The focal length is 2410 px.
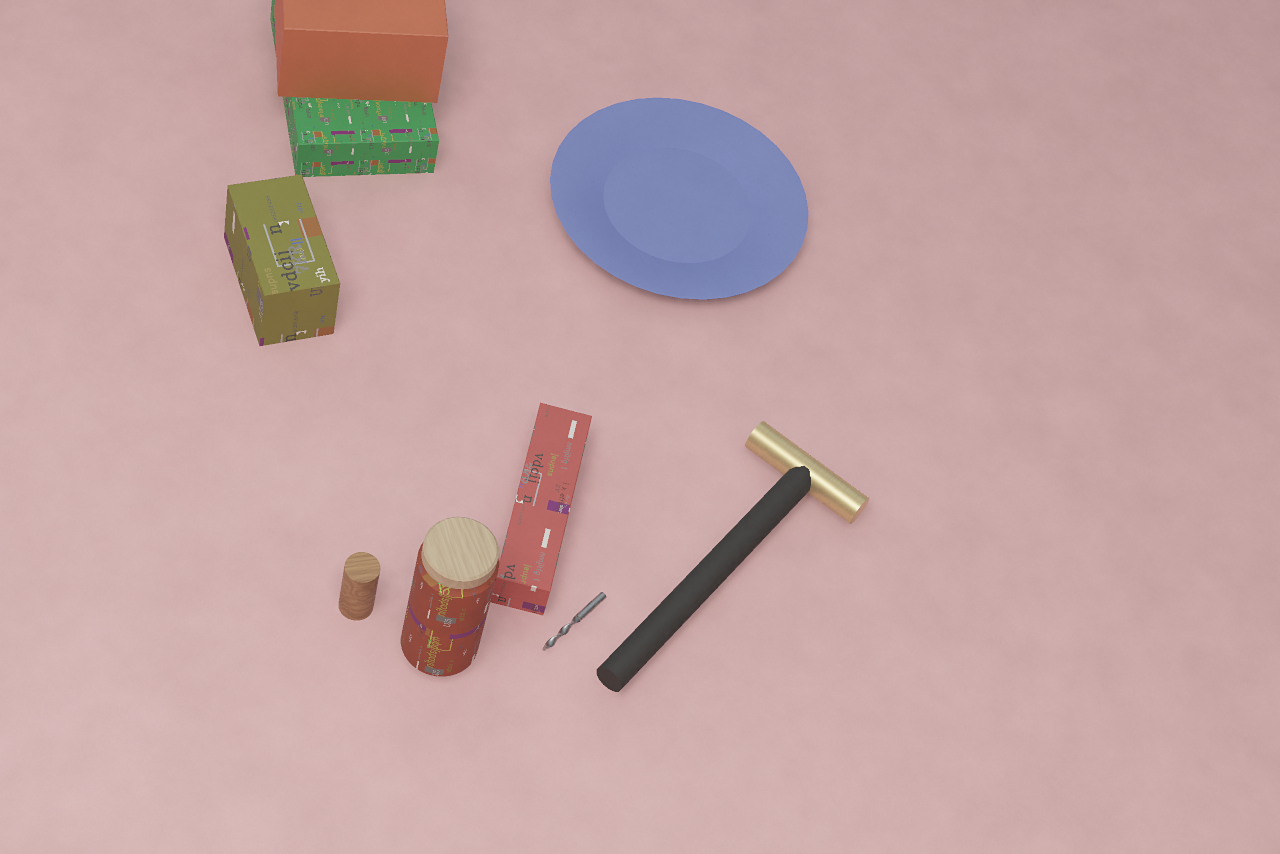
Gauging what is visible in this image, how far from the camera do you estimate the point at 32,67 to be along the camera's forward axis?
211.9 centimetres

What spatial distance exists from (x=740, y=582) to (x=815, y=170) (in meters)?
0.464

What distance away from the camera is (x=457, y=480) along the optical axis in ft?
6.395

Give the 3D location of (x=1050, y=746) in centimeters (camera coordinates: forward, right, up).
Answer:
(190.7, 32.5, -25.3)

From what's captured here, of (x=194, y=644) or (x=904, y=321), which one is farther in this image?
(x=904, y=321)

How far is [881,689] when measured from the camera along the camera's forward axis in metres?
1.908

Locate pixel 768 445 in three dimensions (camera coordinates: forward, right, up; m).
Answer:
(1.998, 0.107, -0.015)

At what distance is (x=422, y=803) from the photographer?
1.778 m

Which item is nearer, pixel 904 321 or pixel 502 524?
pixel 502 524

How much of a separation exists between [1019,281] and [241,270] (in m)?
0.702

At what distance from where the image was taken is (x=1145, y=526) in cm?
205.2

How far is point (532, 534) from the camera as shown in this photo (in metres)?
1.887

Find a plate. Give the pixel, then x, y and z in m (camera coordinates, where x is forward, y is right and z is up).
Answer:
(679,198), at (2.165, 0.036, 0.206)

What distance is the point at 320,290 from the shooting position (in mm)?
1955

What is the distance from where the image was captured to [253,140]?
2118mm

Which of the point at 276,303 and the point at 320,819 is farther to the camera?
the point at 276,303

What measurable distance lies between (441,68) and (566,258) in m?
0.197

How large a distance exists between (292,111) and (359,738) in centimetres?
59.4
